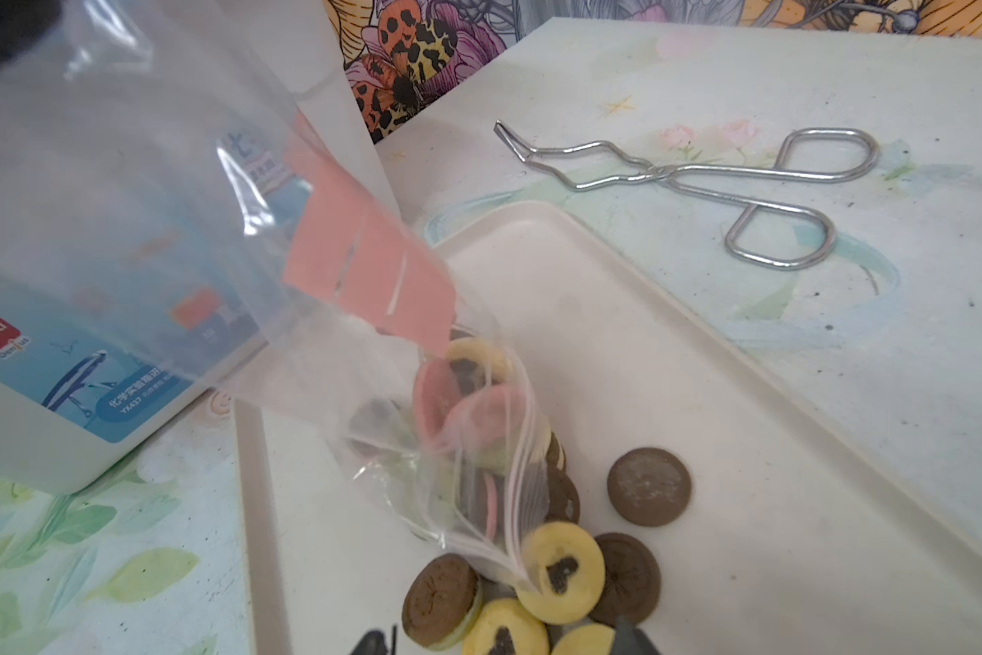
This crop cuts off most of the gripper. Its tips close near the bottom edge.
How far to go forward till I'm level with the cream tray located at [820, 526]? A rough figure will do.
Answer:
Approximately 2 inches
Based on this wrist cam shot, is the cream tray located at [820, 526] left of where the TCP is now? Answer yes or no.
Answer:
No
